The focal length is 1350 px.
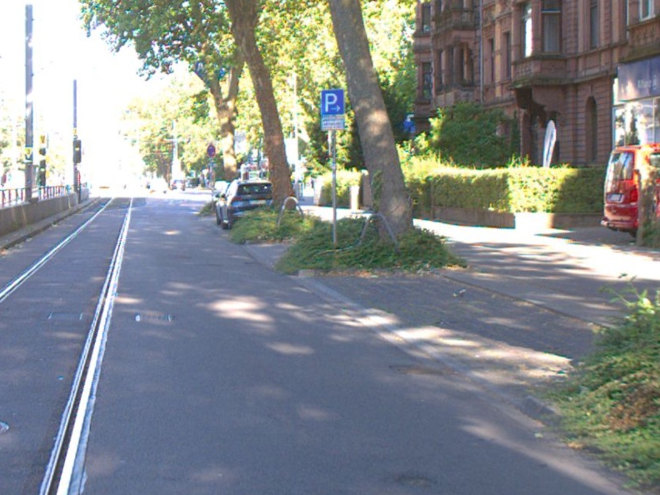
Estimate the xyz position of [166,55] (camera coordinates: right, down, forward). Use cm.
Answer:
(-780, -876, 6369)

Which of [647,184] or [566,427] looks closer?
[566,427]

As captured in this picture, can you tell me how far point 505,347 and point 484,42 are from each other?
52.0 m

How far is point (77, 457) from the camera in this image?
24.2ft

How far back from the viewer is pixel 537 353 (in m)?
12.1

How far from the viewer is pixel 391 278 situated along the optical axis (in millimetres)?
20552

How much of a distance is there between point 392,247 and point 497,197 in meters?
16.5

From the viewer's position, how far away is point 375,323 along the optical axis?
1494 cm

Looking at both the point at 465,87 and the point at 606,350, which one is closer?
the point at 606,350

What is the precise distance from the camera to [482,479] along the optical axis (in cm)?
730

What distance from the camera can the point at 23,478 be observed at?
6922mm

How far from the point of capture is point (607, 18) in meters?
47.4

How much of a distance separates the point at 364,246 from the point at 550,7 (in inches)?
1313

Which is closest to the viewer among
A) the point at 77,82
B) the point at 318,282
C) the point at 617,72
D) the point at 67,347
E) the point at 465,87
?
the point at 67,347

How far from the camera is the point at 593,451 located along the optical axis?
8256 millimetres

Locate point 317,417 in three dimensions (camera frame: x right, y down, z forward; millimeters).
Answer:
(-92, 1050, 8869)

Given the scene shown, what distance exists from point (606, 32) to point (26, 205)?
2082 cm

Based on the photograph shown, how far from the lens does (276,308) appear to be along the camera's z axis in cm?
1620

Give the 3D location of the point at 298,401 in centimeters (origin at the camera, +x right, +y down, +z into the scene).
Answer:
(-22, 103, 962)

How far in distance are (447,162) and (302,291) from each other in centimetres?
2830

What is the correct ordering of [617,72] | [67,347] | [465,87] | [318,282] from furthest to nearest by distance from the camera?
[465,87] > [617,72] > [318,282] > [67,347]

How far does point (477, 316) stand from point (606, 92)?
3381 centimetres

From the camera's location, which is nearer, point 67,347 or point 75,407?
point 75,407
